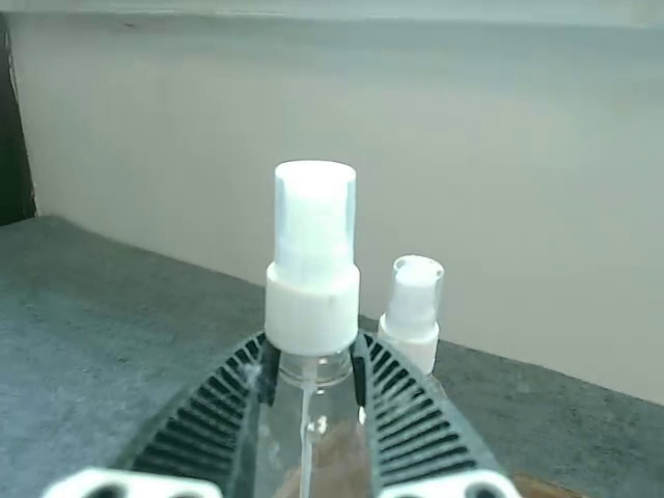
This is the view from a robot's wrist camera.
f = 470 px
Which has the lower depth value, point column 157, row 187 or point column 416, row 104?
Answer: Point column 416, row 104
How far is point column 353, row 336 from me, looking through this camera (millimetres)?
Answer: Around 115 millimetres
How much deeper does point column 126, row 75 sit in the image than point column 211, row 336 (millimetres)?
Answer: Around 96 millimetres
